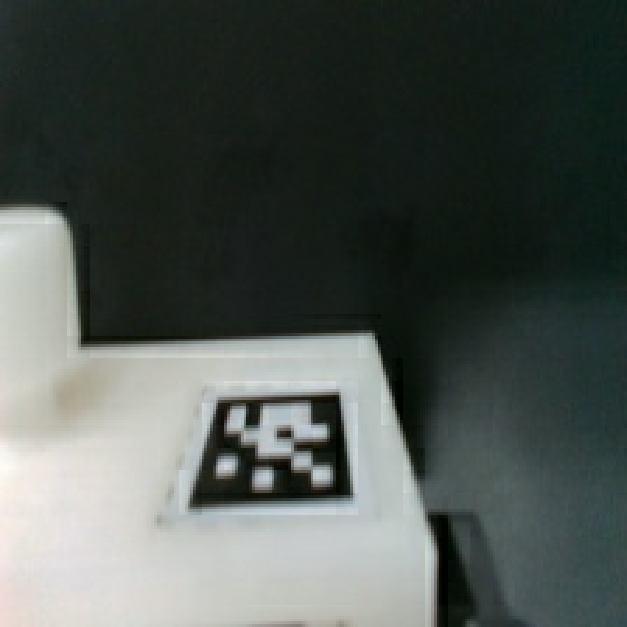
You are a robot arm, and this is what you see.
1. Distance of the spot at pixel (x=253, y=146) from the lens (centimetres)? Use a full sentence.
In camera coordinates, the spot at pixel (x=253, y=146) has a depth of 8.2 cm.
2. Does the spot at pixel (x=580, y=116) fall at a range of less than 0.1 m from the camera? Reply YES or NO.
YES
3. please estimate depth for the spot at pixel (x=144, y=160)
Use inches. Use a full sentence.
In this image, the depth of the spot at pixel (x=144, y=160) is roughly 3.2 in.
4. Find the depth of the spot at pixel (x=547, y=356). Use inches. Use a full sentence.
Along the camera's viewing axis, the spot at pixel (x=547, y=356) is 3.6 in out.
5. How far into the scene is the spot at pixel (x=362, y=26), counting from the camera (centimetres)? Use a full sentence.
The depth of the spot at pixel (x=362, y=26) is 7.8 cm.
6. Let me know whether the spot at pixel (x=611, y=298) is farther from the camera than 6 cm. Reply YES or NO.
YES
